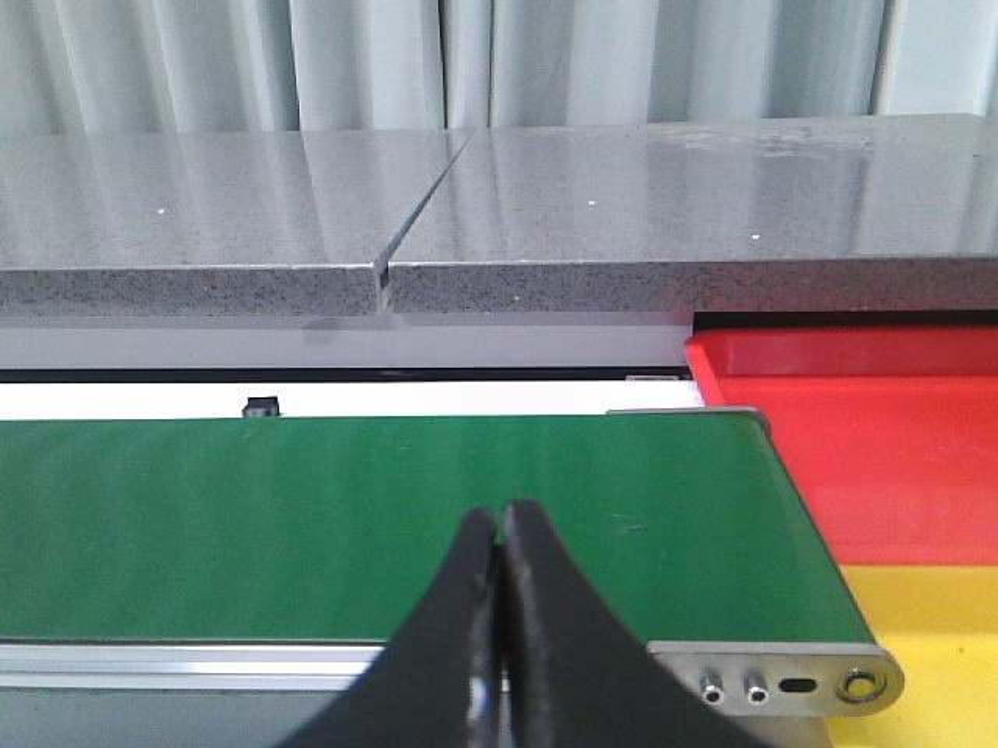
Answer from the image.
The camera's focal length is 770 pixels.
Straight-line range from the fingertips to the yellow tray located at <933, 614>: 0.30 metres.
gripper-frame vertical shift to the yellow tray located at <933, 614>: 0.15 metres down.
